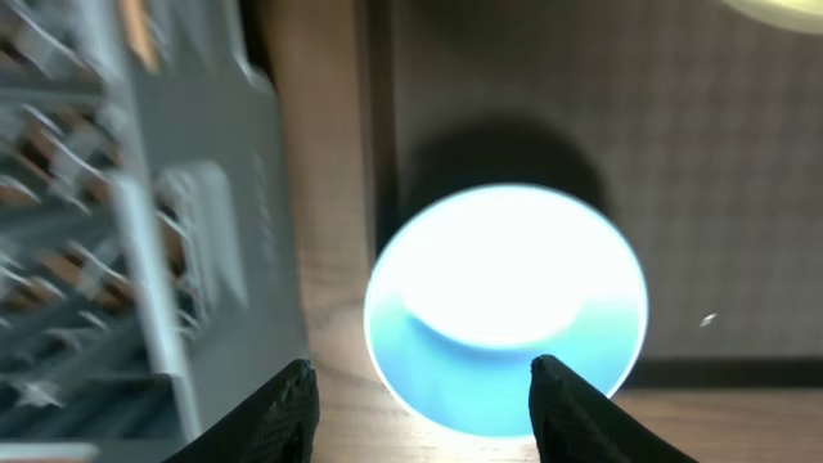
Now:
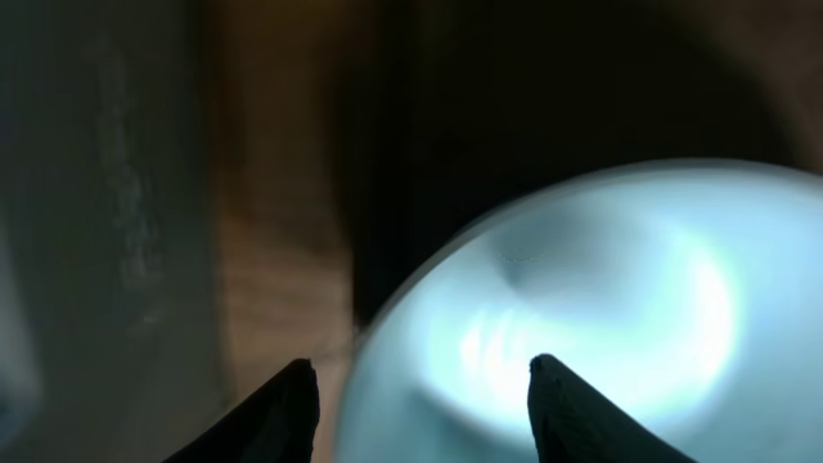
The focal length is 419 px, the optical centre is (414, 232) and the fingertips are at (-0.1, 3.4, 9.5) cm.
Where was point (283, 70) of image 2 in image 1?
[329, 151]
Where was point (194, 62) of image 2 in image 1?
[284, 151]
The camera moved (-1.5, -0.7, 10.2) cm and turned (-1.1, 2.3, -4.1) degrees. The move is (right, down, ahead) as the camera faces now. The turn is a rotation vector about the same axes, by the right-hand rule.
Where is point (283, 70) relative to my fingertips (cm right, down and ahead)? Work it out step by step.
Same point in image 1: (329, 151)
Lens distortion: small
Corrected for the turn = (329, 151) rotated by (1.1, -2.3, 4.1) degrees = (317, 135)
Parallax in y = 135 - 70 = 65 px
Pixels from centre = 135 - 232 = -97 px
Depth = (focal length * move down - pixels from centre * move ahead) / parallax = (419 * (-0.7) - (-97) * 10.2) / 65 = (-293.3 - (-989.4)) / 65 = 696.1 / 65 = 10.7 cm
Right of the camera = (x - centre x) * depth / focal length = (283 - 414) * 10.7 / 419 = -3.3 cm
Down from the camera = (y - centre y) * depth / focal length = (70 - 232) * 10.7 / 419 = -4.1 cm
Offset = (right, down, depth) - fingertips = (-3.3, -4.1, 10.7) - (-0.1, 3.4, 9.5) = (-3.2, -7.5, 1.2) cm
Would the fingertips close on that exact spot? no
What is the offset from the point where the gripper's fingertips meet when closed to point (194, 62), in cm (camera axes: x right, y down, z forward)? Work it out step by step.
Same point in image 1: (284, 151)
Lens distortion: small
Corrected for the turn = (284, 151) rotated by (1.1, -2.3, 4.1) degrees = (271, 132)
Parallax in x = 271 - 194 = 77 px
Pixels from centre = 271 - 414 = -143 px
Depth = (focal length * move right - pixels from centre * move ahead) / parallax = (419 * (-1.5) - (-143) * 10.2) / 77 = (-628.5 - (-1458.6)) / 77 = 830.1 / 77 = 10.8 cm
Right of the camera = (x - centre x) * depth / focal length = (194 - 414) * 10.8 / 419 = -5.7 cm
Down from the camera = (y - centre y) * depth / focal length = (62 - 232) * 10.8 / 419 = -4.4 cm
Offset = (right, down, depth) - fingertips = (-5.7, -4.4, 10.8) - (-0.1, 3.4, 9.5) = (-5.6, -7.8, 1.3) cm
Would the fingertips close on that exact spot? no
